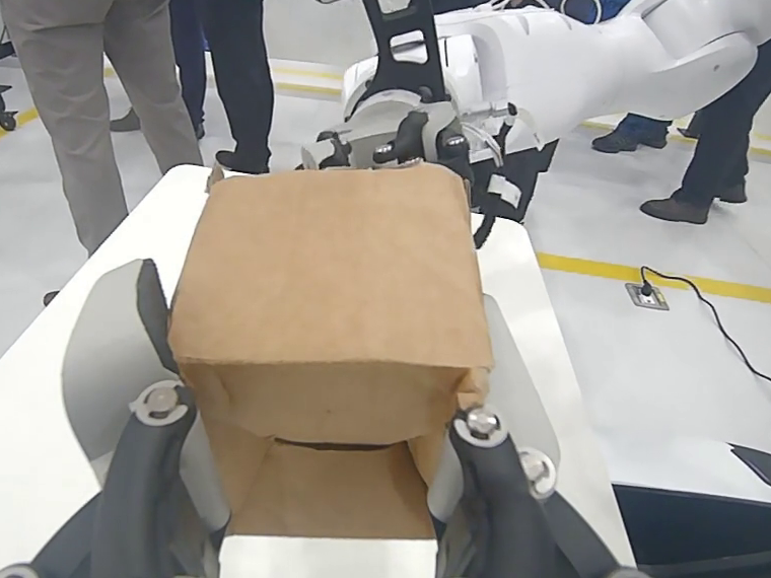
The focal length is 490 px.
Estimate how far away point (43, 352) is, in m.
0.483
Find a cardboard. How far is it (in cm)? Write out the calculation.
Position in the image: (329, 335)
Endpoints: (179, 362), (490, 348)
Size in pixels = sqrt((490 - 179)**2 + (362 - 348)**2) = 311 px
Real size ~ 6.2 cm
Depth = focal length * real size / size in pixels = 490 * 6.2 / 311 = 9.8 cm
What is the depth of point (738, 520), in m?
0.680
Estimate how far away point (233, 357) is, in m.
0.095
